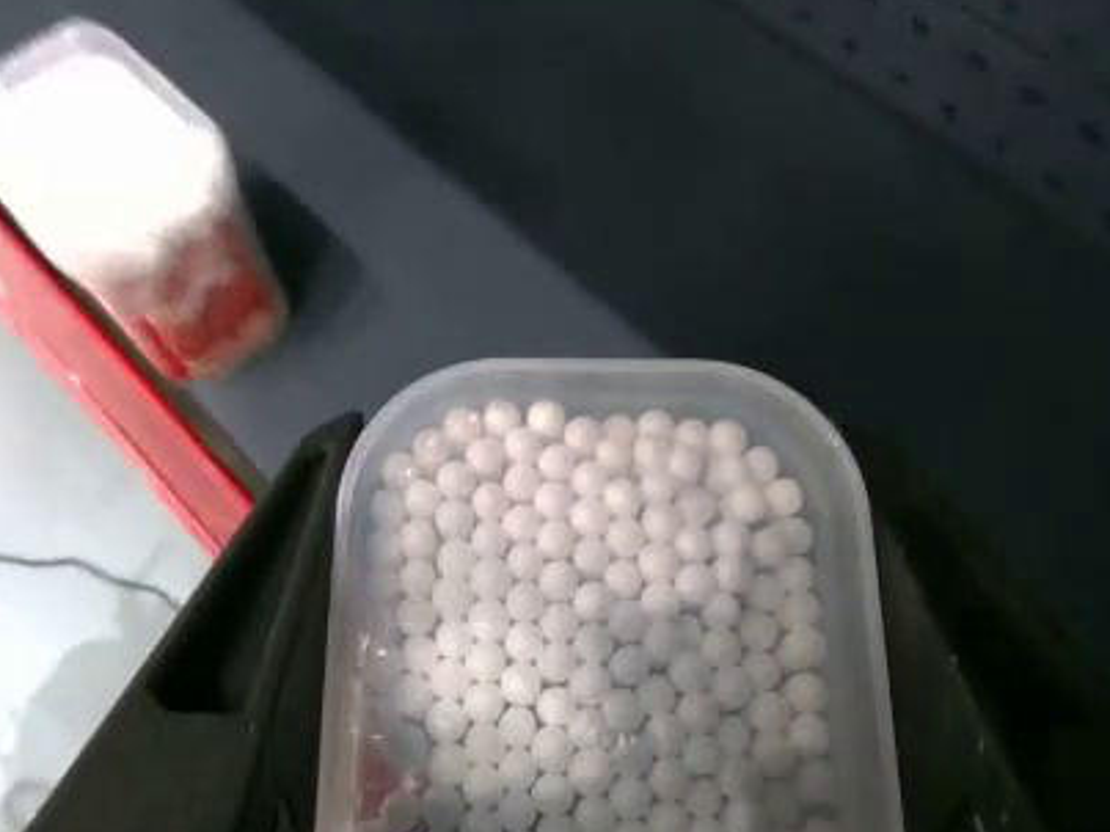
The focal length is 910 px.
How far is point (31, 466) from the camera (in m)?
1.32
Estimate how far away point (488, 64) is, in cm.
39.7
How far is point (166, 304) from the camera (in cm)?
28.4
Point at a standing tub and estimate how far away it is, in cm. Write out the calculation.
Location: (111, 191)
Edges: (56, 266), (208, 118)
Apparent size = sqrt((208 - 56)**2 + (266 - 118)**2) = 212 px
Physical size ~ 6.5 cm
Depth = focal length * physical size / apparent size = 910 * 6.5 / 212 = 27.9 cm
